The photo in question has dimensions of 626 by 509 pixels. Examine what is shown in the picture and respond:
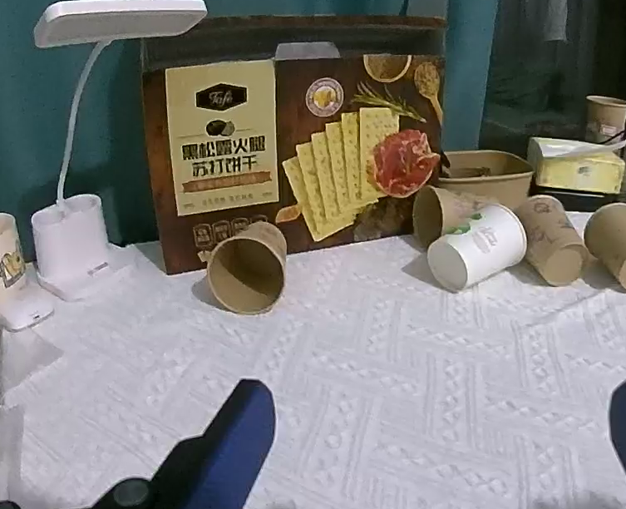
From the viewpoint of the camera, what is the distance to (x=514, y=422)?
0.328 meters

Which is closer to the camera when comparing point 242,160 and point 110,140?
point 242,160

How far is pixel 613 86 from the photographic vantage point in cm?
118.5

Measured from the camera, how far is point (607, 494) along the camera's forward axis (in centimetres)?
25.6

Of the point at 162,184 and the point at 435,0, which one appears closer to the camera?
the point at 162,184

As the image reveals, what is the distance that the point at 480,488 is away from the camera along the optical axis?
0.281 meters

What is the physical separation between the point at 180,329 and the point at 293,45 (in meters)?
0.292

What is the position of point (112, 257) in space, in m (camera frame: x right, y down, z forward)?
(-0.233, 0.004, 0.560)

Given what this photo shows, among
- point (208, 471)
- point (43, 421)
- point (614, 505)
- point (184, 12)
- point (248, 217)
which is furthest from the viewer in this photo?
point (248, 217)

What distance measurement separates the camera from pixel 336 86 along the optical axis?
1.692 feet

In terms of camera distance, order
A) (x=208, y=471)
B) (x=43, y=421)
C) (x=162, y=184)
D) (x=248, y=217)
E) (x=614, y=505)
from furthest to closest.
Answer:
(x=248, y=217) > (x=162, y=184) > (x=43, y=421) > (x=614, y=505) > (x=208, y=471)

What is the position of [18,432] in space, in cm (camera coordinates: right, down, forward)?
(-23.5, 13.1, 33.0)

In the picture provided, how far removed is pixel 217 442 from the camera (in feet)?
0.313

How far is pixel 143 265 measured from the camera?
0.566 metres

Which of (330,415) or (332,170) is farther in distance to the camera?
(332,170)

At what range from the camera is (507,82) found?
1425 mm

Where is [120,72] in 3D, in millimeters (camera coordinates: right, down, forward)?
(-241, -209, 557)

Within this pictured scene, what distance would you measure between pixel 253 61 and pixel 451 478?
0.406 metres

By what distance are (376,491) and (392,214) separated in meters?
0.372

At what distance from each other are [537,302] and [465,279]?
0.249 ft

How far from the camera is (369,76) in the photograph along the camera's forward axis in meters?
0.521

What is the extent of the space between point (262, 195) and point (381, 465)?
321 millimetres

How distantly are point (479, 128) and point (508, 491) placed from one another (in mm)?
569
